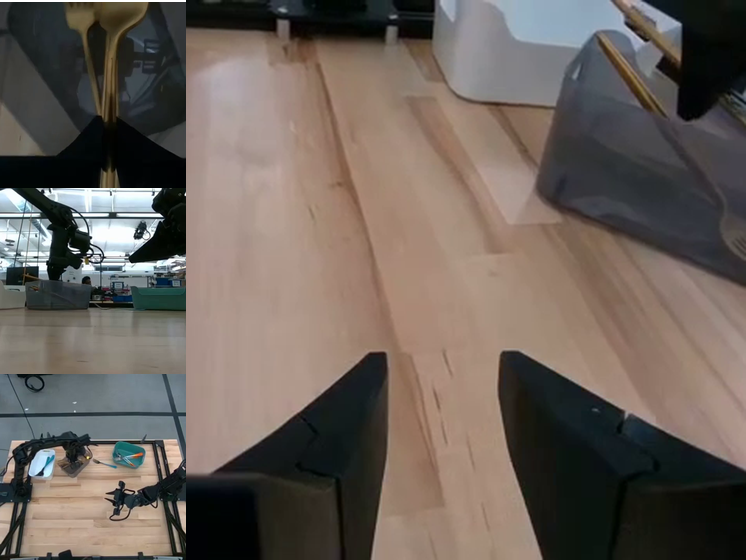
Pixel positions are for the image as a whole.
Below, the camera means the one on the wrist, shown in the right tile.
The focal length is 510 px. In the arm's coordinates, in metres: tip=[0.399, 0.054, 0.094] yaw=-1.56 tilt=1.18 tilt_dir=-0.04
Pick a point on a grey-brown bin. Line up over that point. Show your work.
Grey-brown bin: at (687, 164)
Going straight down, the gripper lands at: (396, 544)
Gap right in the image ≈ 0.155 m
Gap up in the image ≈ 0.184 m
Image right, in the arm's axes = (cos(yaw), sin(yaw)) = (cos(-1.56), sin(-1.56)) = (0.011, -1.000)
Image up, in the arm's axes = (-sin(yaw), cos(yaw)) = (1.000, 0.011)
Move = gap right · image right + gap up · image up = 0.155 · (0.011, -1.000) + 0.184 · (1.000, 0.011) = (0.186, -0.153) m
New position = tip + move = (0.399, 0.054) + (0.186, -0.153) = (0.585, -0.099) m
Length of the move = √(0.186² + (-0.153)²) = 0.241 m
Lined up before the move (within 0.02 m)? 0.241 ≥ 0.02, so no
